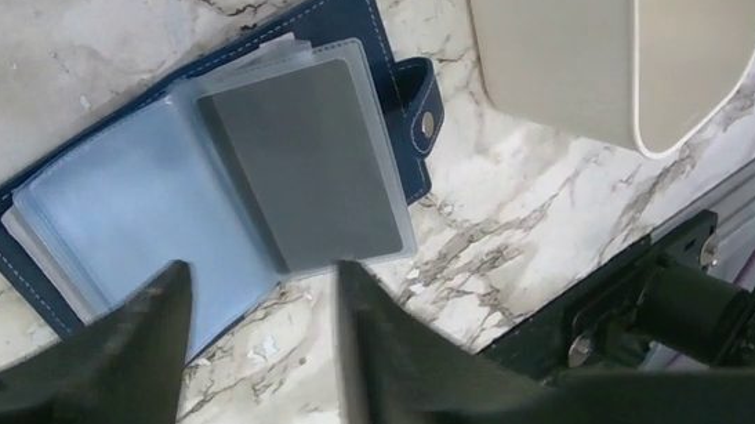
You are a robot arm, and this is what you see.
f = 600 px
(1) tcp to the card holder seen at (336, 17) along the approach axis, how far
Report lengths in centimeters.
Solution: About 10.5 centimeters.
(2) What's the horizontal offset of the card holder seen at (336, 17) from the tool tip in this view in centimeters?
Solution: Right: 2.2 centimeters.
